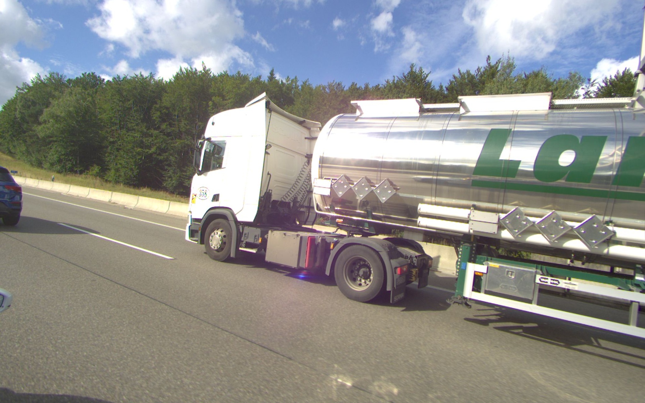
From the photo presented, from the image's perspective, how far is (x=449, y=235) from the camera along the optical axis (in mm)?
5794

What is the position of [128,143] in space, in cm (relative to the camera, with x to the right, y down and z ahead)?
(-3685, -1214, 6251)

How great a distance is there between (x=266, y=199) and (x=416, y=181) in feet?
10.5

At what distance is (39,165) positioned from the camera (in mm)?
71817

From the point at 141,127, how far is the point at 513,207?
66873mm

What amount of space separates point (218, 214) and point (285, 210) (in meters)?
2.05

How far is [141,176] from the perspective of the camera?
59.3 metres

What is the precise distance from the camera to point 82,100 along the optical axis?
65.7 m

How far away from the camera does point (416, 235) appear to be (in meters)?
7.00

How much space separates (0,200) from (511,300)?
11.0m

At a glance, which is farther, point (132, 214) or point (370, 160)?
point (132, 214)

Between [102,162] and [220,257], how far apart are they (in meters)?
73.3

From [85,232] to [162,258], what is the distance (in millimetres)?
3898

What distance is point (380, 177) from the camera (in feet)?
19.4

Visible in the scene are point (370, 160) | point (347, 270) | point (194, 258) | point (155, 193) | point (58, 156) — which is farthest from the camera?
point (58, 156)

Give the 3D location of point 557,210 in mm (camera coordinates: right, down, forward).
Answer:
(3258, -6, 4628)

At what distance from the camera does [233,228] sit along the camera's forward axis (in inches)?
312

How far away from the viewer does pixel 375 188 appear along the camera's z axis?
5.92 meters

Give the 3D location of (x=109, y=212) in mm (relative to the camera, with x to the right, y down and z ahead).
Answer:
(-10804, 110, 16687)

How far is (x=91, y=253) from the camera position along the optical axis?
22.7ft

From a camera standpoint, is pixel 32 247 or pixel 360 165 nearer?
pixel 360 165

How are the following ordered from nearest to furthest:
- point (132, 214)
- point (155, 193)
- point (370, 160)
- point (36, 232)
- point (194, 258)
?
1. point (370, 160)
2. point (194, 258)
3. point (36, 232)
4. point (132, 214)
5. point (155, 193)

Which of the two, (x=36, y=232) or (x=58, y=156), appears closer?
(x=36, y=232)
